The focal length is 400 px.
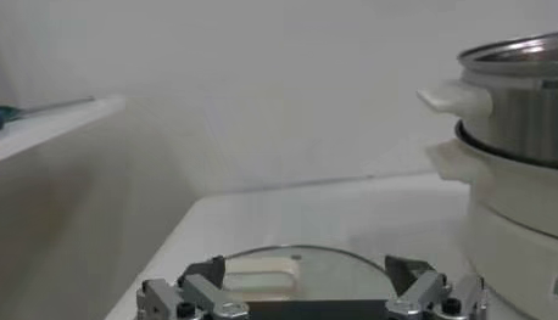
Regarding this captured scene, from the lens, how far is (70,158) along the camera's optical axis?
751 mm

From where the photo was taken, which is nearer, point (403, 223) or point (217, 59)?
point (403, 223)

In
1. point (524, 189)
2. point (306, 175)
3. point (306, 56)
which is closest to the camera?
point (524, 189)

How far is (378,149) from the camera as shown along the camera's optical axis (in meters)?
0.693

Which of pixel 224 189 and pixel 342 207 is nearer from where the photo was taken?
pixel 342 207

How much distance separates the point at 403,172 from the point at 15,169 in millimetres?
727

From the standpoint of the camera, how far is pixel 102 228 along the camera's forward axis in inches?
31.05

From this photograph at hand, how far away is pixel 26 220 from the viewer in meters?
0.798

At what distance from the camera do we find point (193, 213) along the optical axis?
0.675m

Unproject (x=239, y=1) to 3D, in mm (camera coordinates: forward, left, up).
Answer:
(645, 63, 252)

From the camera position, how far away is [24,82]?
71.8 cm

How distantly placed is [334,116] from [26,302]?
0.767 m

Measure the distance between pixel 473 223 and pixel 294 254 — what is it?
0.209 meters

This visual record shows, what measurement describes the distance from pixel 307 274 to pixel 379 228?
0.137 metres

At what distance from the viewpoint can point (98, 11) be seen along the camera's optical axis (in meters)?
0.671

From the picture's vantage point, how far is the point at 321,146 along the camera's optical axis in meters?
0.702

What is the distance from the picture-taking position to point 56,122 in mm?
457

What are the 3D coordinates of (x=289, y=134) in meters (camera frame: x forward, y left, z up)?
(0.701, -0.018, 0.044)

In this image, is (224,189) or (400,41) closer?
(400,41)

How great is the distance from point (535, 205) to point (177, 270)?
0.397 meters

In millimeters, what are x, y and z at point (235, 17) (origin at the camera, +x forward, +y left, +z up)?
(653, 70, 230)

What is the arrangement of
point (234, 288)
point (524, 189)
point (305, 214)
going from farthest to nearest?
point (305, 214) > point (234, 288) > point (524, 189)

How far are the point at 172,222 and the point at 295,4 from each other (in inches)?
17.85
